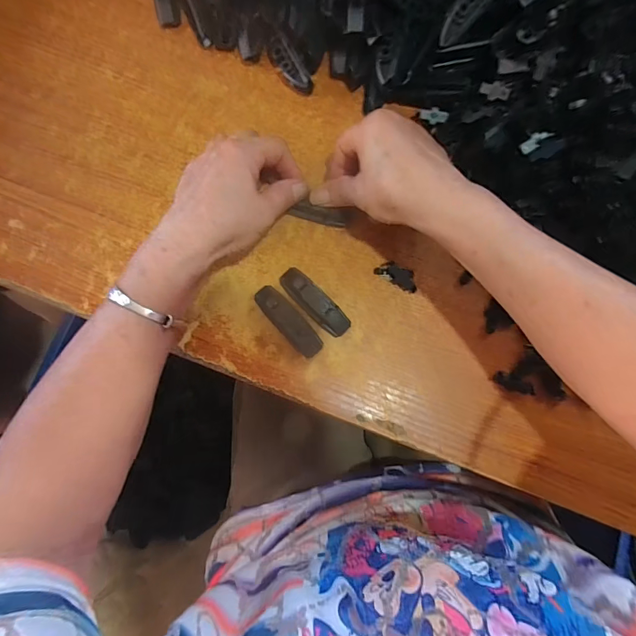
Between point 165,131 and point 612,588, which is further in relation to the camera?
point 165,131

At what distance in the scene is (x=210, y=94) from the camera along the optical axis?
14.70 inches

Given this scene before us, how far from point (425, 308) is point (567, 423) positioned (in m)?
0.156

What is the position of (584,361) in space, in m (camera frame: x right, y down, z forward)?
(0.158, 0.026, 0.229)

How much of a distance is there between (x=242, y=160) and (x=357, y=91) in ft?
0.562

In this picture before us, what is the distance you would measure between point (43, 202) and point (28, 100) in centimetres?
10.6

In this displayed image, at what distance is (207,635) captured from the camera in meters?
0.239

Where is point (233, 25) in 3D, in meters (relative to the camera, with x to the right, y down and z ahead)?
(-0.080, -0.277, 0.366)

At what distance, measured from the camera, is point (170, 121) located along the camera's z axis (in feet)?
1.204

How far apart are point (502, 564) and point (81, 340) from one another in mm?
307

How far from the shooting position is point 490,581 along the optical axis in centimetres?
24.1

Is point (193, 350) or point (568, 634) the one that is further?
point (193, 350)

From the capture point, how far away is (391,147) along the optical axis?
10.41 inches

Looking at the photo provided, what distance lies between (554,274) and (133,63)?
16.47 inches

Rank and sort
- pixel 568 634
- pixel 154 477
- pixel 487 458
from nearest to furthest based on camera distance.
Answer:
pixel 568 634, pixel 487 458, pixel 154 477

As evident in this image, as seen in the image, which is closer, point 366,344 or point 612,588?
point 612,588

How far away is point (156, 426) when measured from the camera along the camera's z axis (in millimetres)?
817

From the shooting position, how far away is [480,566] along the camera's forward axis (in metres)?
0.253

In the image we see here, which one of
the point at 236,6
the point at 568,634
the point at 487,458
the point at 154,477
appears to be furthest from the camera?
the point at 154,477

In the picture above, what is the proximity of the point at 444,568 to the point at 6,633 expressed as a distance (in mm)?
231

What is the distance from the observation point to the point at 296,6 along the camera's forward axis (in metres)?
0.341

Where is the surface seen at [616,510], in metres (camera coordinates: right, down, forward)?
(0.247, 0.159, 0.320)

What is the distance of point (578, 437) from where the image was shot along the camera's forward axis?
1.087ft
